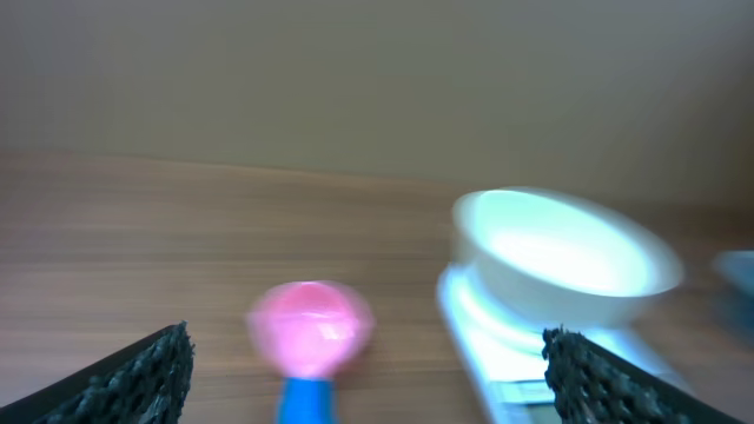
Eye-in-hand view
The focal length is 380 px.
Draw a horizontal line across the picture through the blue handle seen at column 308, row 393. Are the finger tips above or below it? above
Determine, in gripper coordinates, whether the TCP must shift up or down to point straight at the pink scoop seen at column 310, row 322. down
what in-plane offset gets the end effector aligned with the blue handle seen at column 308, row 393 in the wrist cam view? left: 4.5 centimetres, then down: 14.4 centimetres
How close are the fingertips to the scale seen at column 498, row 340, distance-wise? 25.7 centimetres
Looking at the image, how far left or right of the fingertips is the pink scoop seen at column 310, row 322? left: 5.7 centimetres
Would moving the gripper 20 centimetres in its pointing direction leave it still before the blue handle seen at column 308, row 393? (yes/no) no
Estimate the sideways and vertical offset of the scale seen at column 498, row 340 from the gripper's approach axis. right: 10.2 centimetres, then down: 16.4 centimetres
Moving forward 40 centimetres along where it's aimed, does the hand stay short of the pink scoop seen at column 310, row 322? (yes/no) no
